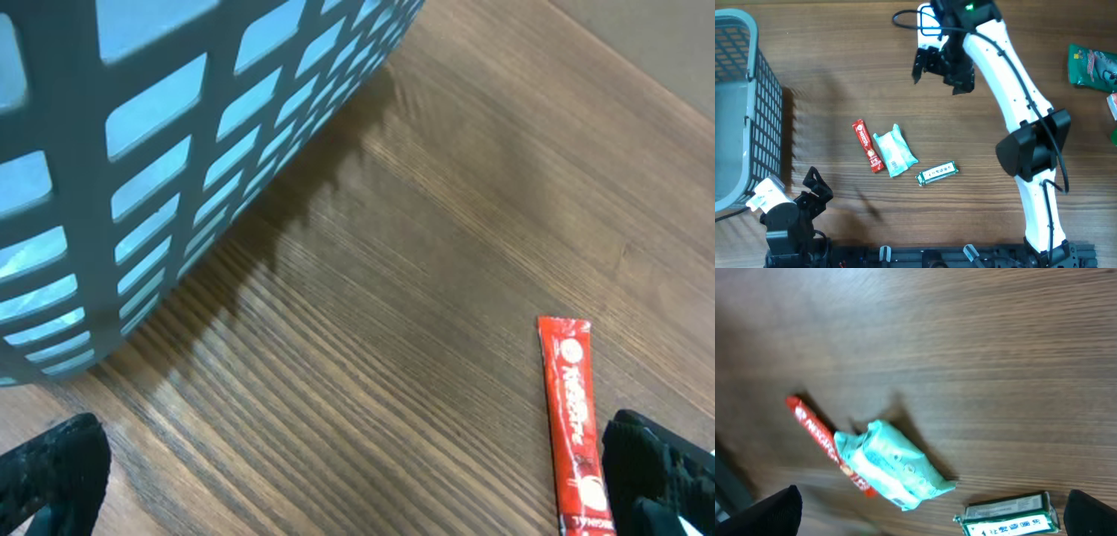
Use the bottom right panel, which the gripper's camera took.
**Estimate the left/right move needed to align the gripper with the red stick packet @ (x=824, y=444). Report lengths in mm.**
126 millimeters to the left

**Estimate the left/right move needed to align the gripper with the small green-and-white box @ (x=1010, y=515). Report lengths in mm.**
76 millimeters to the right

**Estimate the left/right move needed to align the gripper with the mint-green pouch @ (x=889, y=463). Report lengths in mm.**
44 millimeters to the left

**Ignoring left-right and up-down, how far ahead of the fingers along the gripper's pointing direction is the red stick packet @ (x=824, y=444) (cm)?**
approx. 19.2 centimeters

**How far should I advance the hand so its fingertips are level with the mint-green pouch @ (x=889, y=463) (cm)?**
approx. 14.7 centimeters

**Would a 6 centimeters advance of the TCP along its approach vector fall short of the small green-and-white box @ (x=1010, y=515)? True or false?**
true

